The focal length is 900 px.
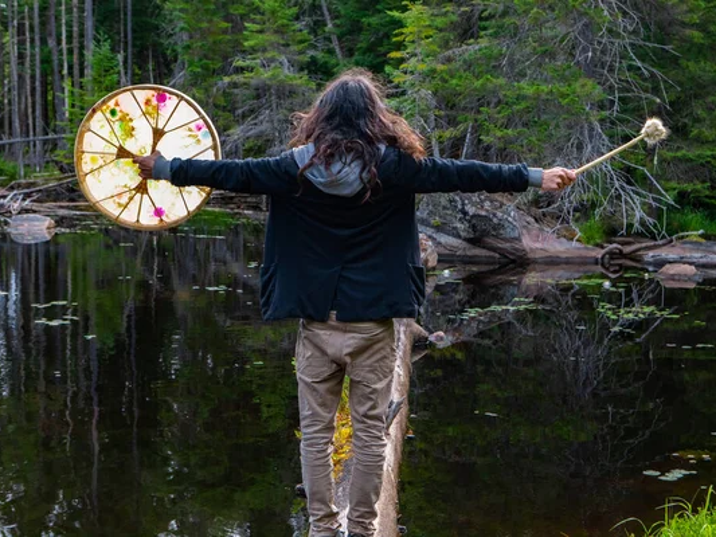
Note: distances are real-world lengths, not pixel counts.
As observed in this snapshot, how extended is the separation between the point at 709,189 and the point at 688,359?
11150mm

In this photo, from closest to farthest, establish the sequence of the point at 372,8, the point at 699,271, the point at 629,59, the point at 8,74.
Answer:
1. the point at 699,271
2. the point at 629,59
3. the point at 372,8
4. the point at 8,74

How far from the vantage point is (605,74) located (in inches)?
691

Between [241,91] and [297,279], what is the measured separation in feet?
88.3

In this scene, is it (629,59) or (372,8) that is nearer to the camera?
(629,59)

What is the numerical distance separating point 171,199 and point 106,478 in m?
2.54

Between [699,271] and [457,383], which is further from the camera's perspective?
[699,271]

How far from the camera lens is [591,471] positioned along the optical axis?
6.32 meters

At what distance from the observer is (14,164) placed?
98.6 ft

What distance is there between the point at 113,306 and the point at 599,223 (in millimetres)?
10910

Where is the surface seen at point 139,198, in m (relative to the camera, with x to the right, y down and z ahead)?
(-0.97, -0.31, 3.99)

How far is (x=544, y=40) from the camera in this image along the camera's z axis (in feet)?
58.0

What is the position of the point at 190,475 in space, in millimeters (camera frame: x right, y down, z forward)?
(-1108, 1370, 5947)

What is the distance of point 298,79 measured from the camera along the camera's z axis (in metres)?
26.8

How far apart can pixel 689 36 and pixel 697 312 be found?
29.6 ft

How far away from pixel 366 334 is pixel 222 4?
30.9m

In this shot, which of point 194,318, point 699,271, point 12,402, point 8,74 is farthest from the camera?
point 8,74

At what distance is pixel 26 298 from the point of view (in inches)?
454

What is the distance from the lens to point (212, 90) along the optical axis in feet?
99.1

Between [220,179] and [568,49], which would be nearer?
[220,179]

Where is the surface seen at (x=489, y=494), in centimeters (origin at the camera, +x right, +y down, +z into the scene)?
(85, 146, 583)

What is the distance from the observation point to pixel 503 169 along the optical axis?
3349 mm

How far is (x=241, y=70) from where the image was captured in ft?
107
